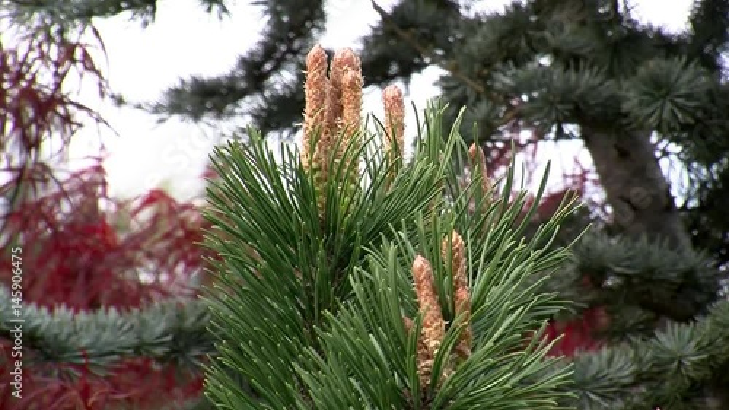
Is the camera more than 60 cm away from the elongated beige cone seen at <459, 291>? yes
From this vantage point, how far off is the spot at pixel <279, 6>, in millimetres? ~2905 mm
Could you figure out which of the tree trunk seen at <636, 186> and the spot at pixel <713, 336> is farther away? the tree trunk seen at <636, 186>
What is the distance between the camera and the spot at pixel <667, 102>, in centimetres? ~228.2 cm
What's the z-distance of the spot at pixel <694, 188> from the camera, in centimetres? ~292.7 cm
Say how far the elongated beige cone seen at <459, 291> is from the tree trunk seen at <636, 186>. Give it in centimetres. ~211.1 cm
